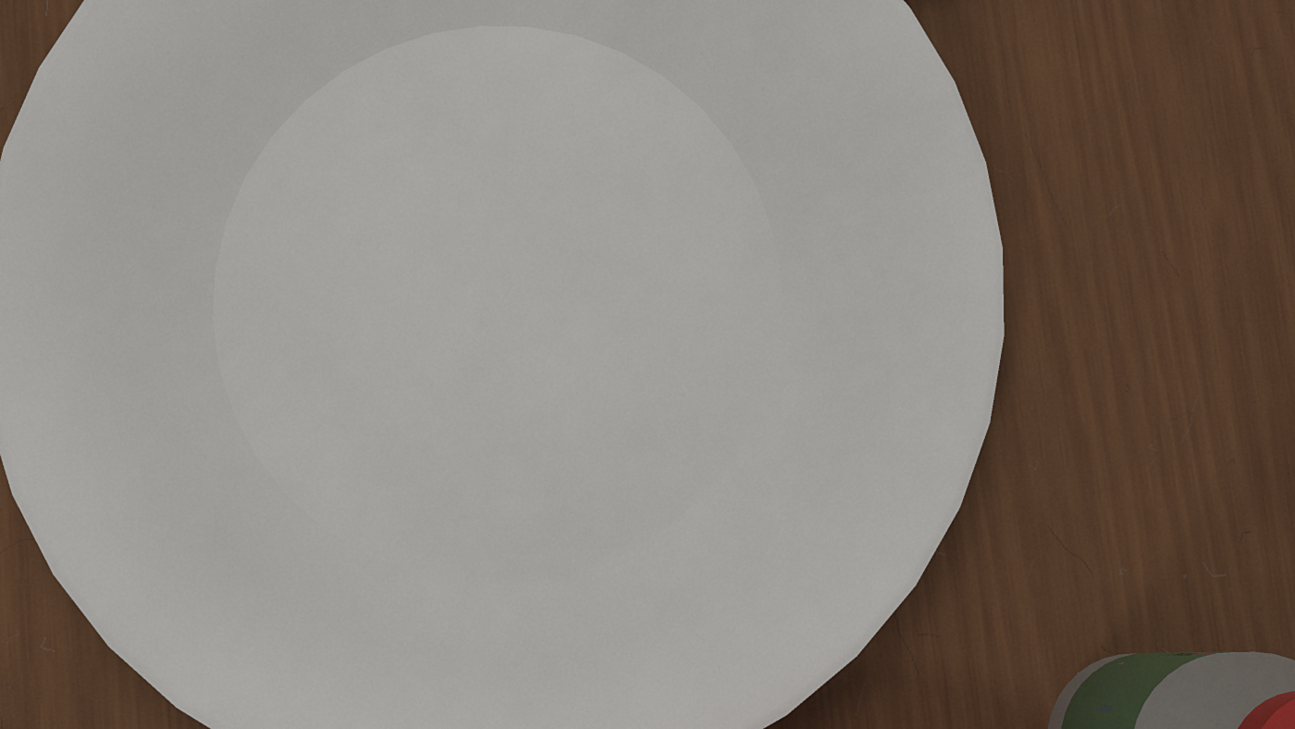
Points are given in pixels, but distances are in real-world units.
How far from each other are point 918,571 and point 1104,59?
14.9 cm

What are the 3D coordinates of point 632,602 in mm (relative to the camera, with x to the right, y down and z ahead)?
(-4, 59, 479)

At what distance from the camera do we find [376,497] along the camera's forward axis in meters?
0.49

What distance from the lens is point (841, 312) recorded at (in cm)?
49.0

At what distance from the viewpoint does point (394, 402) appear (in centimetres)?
49.0

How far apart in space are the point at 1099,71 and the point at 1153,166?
29 mm

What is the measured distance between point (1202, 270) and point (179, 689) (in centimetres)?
28.0

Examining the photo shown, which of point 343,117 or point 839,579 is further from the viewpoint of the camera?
point 343,117

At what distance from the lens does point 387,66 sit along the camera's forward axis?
1.652 feet

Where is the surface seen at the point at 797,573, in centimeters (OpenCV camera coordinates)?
(3.7, 5.1, 47.4)

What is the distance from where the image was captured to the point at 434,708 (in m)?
0.47

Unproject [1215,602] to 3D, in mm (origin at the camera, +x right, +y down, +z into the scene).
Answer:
(145, 61, 489)

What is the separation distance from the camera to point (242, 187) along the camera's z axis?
0.50 meters

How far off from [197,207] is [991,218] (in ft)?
0.66

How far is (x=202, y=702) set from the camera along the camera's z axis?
459 mm

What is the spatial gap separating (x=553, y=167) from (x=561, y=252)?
2.2 centimetres

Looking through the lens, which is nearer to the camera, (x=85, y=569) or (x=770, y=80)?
(x=85, y=569)

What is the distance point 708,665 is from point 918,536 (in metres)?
0.06

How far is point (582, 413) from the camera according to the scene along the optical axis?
490mm

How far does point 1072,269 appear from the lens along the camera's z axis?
0.50 m
